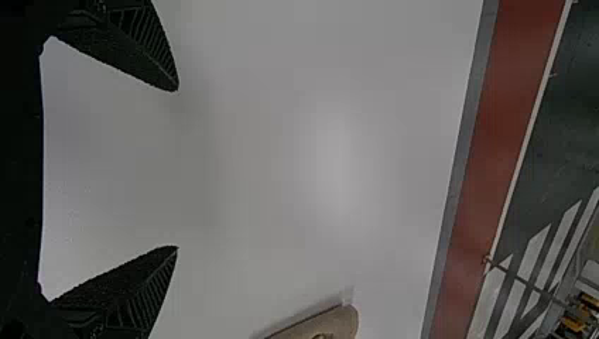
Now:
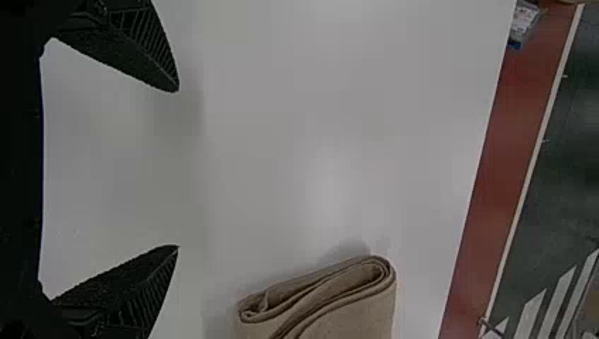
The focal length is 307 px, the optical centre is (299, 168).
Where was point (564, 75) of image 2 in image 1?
[574, 1]
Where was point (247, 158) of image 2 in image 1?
[200, 124]
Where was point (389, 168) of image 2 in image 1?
[361, 120]
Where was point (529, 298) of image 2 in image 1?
[534, 233]
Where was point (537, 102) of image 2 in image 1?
[544, 32]
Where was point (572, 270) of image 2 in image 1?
[577, 205]
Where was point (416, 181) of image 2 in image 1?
[393, 131]
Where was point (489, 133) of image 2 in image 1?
[491, 71]
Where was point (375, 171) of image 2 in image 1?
[345, 124]
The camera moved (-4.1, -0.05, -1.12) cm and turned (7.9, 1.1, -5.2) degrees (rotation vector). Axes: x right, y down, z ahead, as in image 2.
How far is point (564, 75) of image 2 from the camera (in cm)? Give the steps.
In image 1: (574, 1)
Lens distortion: small
Without the rotation = (574, 1) rotated by (-7.9, -1.1, 5.2) degrees = (560, 77)
Parallax in x = 560 - 564 = -4 px, too small to triangulate
Depth ~ 237.4 cm
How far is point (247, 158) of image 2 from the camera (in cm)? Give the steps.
In image 1: (200, 124)
Lens distortion: small
Without the rotation = (200, 124) rotated by (-7.9, -1.1, 5.2) degrees = (197, 157)
Parallax in x = 197 - 247 = -50 px
Pixels from centre = 197 - 299 = -102 px
Depth = (focal length * move right - pixels from centre * move ahead) / parallax = (307 * (-4.1) - (-102) * (-1.12)) / (-50) = (-1258.7 - 114.24) / (-50) = -1372.94 / (-50) = 27.5 cm
